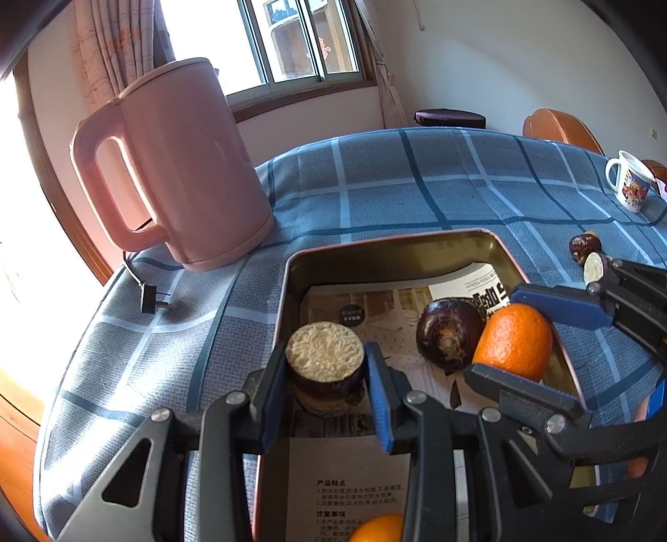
> depth from camera for the surface at x=485, y=273
165 mm.
> The tin tray at x=399, y=250 or the surface at x=356, y=162, farther from camera?
It's the surface at x=356, y=162.
> How distant is the surface at x=254, y=221 from the tin tray at x=399, y=250?
Close to 174 mm.
> Along the camera's depth axis, how much farther is the surface at x=469, y=109 than the surface at x=367, y=381?
1561 mm.
> Distance of the surface at x=485, y=273 relative to the surface at x=367, y=381?
The distance is about 129 mm.
